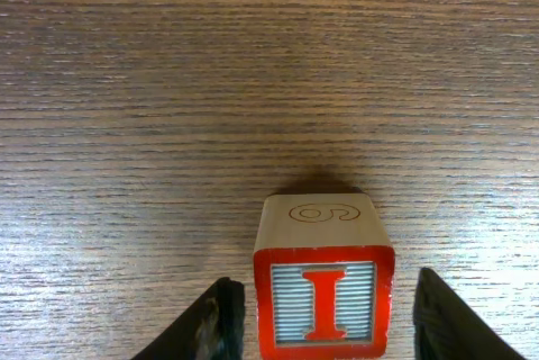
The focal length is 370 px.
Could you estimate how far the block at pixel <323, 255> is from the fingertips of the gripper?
approximately 23mm
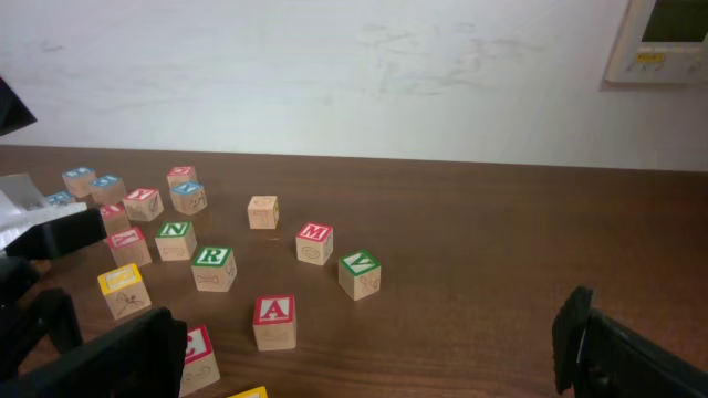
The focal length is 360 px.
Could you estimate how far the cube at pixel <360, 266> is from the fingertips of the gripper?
approximately 236mm
